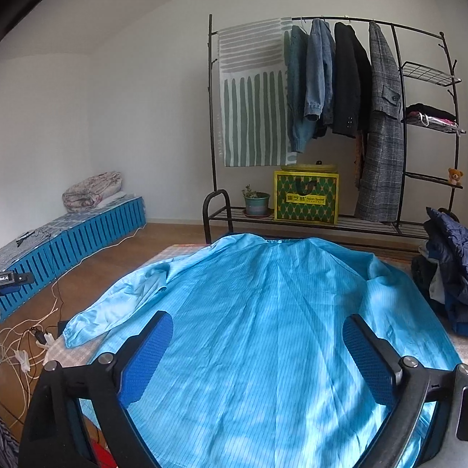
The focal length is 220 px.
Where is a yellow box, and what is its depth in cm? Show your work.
Location: (304, 198)
Endpoints: (274, 196), (338, 199)
Size in the image = sqrt((338 - 274)**2 + (199 - 196)**2) = 64 px
True size ~ 32.3 cm
Distance from the camera = focal length * true size / size in the image = 220 * 32.3 / 64 = 111.0 cm
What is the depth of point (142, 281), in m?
0.568
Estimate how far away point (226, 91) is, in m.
0.973
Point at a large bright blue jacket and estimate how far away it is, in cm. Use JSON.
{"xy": [272, 306], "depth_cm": 45.7}
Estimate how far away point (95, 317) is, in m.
0.454
